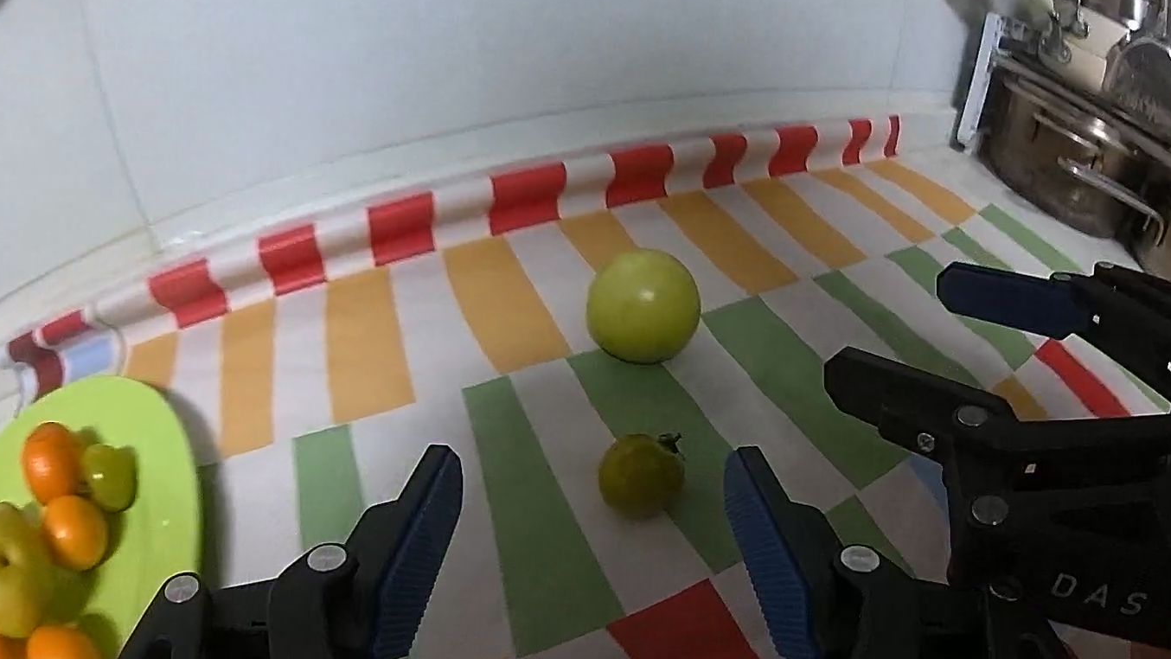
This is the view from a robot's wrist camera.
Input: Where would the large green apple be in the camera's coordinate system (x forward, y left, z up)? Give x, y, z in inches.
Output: (8.5, -0.8, 0.2)
